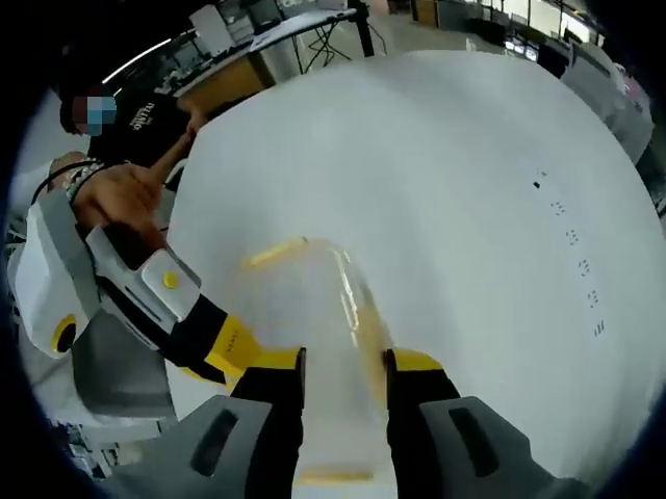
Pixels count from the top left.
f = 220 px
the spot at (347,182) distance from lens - 26 centimetres
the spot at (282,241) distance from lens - 25 centimetres
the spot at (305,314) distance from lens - 21 centimetres
